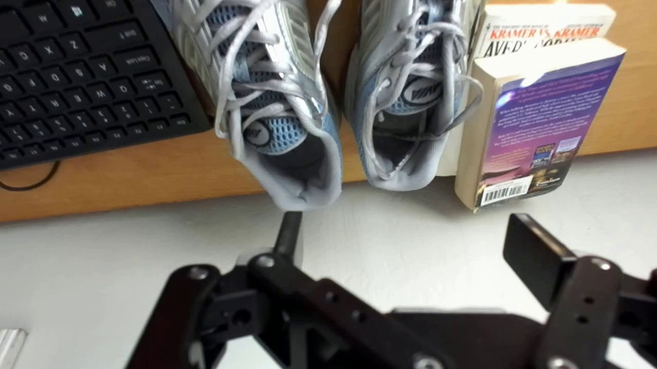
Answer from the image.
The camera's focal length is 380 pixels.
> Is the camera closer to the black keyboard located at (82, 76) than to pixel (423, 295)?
yes
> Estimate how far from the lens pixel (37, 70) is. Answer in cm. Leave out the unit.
27.8
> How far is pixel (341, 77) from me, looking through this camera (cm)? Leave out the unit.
33.0
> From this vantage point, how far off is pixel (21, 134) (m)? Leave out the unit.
0.310
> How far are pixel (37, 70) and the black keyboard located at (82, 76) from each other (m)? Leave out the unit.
0.032
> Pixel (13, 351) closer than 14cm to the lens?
no
